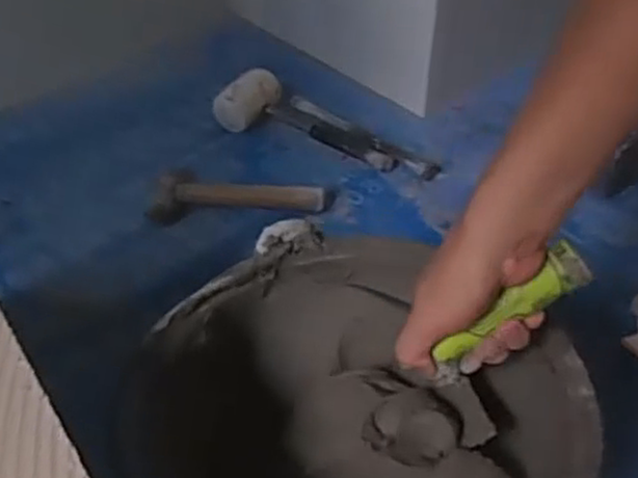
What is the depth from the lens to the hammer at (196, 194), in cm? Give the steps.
Edges: (149, 204), (331, 194)
Real span parallel to the image plane ≈ 26.0 cm
Apparent span = √((331 − 149)² + (204 − 194)²) = 182 px
Focal length ≈ 750 px
Depth = focal length × real span / apparent span = 750 × 26.0 / 182 = 107.1 cm
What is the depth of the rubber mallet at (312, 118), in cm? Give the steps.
Edges: (212, 107), (441, 167)
Real span parallel to the image plane ≈ 36.1 cm
Apparent span = √((441 − 212)² + (167 − 107)²) = 237 px
Depth = focal length × real span / apparent span = 750 × 36.1 / 237 = 114.2 cm
